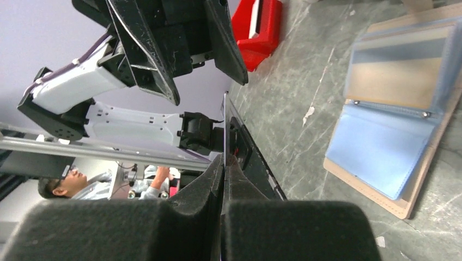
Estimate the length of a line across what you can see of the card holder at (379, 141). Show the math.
True size ≈ 6.3 cm
Edge pixels: (360, 179), (392, 112)
Size in the image = √((392 - 360)² + (179 - 112)²) = 74 px
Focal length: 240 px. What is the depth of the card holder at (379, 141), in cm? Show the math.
Distance = focal length × true size / size in the image = 240 × 6.3 / 74 = 20.4 cm
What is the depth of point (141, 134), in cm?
51.6
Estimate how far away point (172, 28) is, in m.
0.23
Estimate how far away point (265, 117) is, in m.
0.47
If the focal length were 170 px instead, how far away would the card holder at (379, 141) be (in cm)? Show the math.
Distance = focal length × true size / size in the image = 170 × 6.3 / 74 = 14.5 cm
